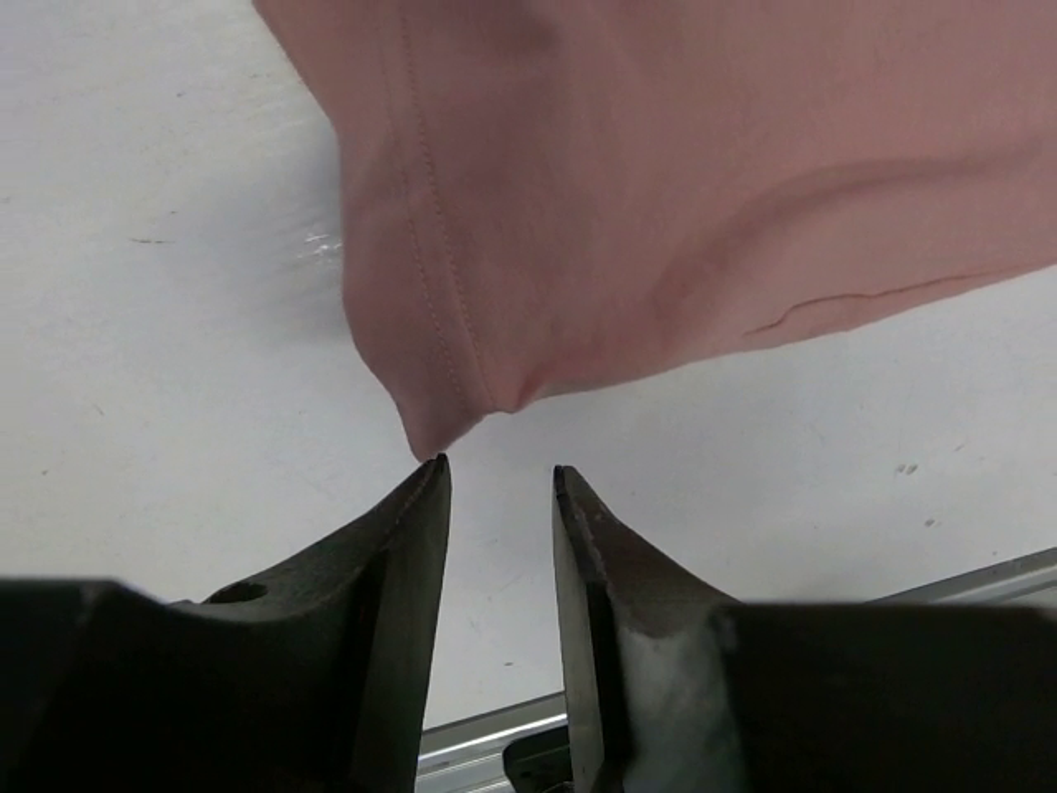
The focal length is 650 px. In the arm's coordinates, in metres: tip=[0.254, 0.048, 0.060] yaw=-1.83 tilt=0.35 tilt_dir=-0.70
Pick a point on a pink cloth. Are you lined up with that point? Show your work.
Pink cloth: at (798, 205)
Going straight down, the gripper lands at: (480, 362)
Error right in the image ≈ 0.089 m
Error up in the image ≈ 0.045 m
Image right, in the arm's axes = (cos(yaw), sin(yaw)) = (cos(-1.83), sin(-1.83)) = (-0.256, -0.967)
Image up, in the arm's axes = (-sin(yaw), cos(yaw)) = (0.967, -0.256)
Move = error right × image right + error up × image up = 0.089 × (-0.256, -0.967) + 0.045 × (0.967, -0.256) = (0.021, -0.098) m
New position = tip + move = (0.254, 0.048) + (0.021, -0.098) = (0.275, -0.050) m
Distance to move = √(0.021² + (-0.098)²) = 0.100 m
Lined up (within 0.02 m)? 0.100 ≥ 0.02, so no
